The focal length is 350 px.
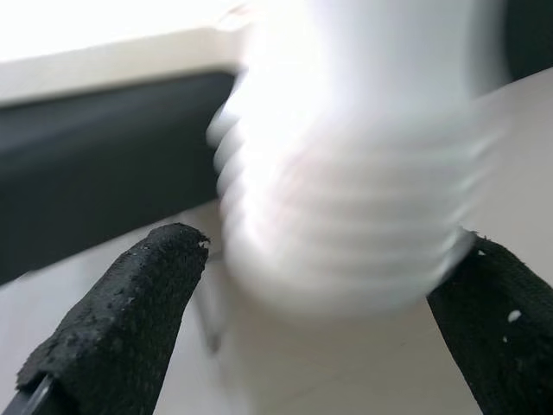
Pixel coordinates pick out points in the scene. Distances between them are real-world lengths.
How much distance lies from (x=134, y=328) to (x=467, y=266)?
68 millimetres

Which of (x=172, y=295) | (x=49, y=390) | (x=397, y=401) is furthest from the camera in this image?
(x=397, y=401)

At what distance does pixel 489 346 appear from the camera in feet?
0.22

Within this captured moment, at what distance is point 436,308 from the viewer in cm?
8.6

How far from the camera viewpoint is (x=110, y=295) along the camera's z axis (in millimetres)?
63

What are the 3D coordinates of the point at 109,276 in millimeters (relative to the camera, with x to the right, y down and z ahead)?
(-34, 14, 70)

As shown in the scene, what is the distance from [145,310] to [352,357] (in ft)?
2.63

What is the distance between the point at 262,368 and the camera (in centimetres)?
78.2

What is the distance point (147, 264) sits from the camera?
73 mm

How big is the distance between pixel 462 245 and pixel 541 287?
1.6cm

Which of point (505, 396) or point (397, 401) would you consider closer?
point (505, 396)

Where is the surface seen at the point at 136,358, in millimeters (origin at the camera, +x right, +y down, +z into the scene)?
(-26, 27, 62)

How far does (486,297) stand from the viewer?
70mm

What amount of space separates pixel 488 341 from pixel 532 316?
0.039 feet

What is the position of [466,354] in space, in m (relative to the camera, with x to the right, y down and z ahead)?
(0.041, 0.032, 0.076)

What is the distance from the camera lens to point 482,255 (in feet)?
0.24

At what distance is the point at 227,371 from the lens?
77.9 centimetres

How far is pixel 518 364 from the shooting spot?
61 mm

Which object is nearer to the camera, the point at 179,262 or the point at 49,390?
the point at 49,390

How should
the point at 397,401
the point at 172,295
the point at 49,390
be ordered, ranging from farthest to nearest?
the point at 397,401, the point at 172,295, the point at 49,390

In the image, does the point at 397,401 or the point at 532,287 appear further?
the point at 397,401
